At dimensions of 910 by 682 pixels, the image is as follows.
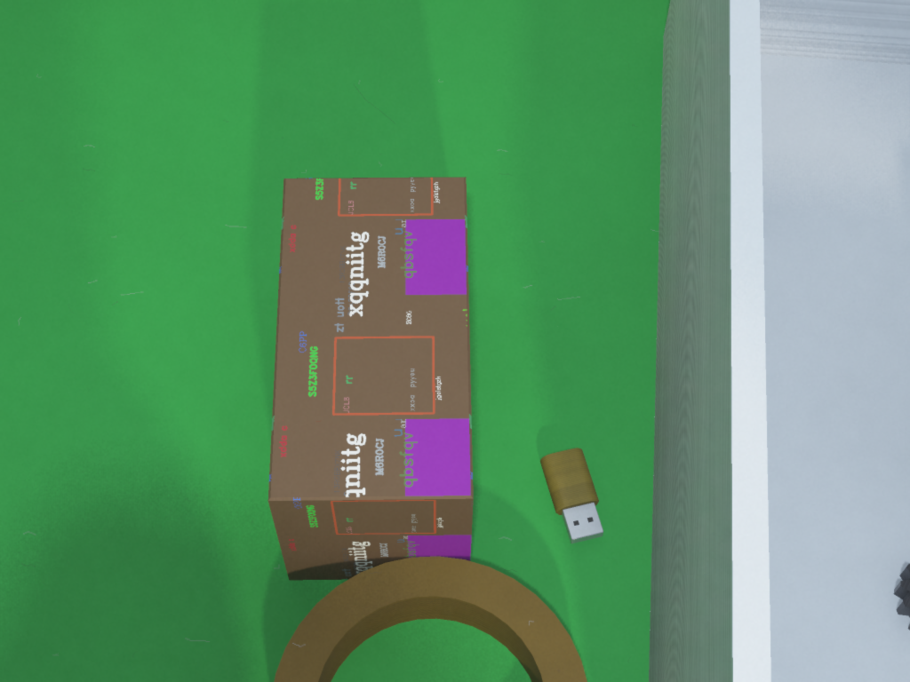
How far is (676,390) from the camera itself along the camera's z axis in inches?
19.73

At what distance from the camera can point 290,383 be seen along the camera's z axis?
48.8 centimetres

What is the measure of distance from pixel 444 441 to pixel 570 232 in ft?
0.51

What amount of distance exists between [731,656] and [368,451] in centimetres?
16.2

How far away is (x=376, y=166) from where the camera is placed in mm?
620

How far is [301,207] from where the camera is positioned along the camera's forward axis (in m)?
0.52

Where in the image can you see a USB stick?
(573, 493)

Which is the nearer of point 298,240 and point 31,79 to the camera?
point 298,240

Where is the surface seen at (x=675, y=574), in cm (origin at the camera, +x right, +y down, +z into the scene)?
(6.9, 7.3, 46.5)

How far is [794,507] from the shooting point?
54.5cm

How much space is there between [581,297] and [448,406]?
12.5 cm

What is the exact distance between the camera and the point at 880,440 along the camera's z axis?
0.56 meters

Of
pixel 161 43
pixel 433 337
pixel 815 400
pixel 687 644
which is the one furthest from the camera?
pixel 161 43

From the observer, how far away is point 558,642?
1.637ft

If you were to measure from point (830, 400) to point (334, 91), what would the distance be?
243mm

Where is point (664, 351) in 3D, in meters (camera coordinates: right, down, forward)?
(0.077, 0.004, 0.550)

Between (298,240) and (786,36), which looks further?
(786,36)

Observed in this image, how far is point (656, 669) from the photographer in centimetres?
49.8
